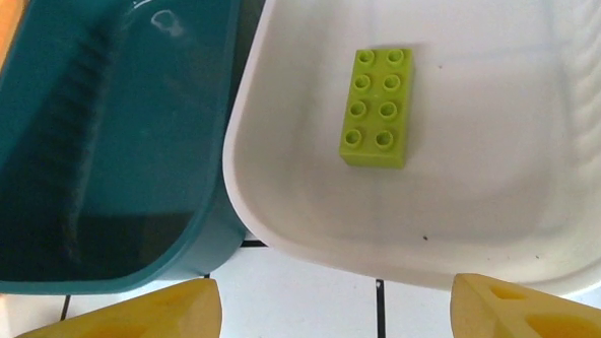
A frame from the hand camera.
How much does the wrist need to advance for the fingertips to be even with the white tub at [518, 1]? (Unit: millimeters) Something like 177 mm.
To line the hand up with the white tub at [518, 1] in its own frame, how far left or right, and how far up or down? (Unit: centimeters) Move the gripper 10.9 cm right and 4.7 cm up.
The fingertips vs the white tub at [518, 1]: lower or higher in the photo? In the photo, the fingertips appear lower than the white tub at [518, 1].
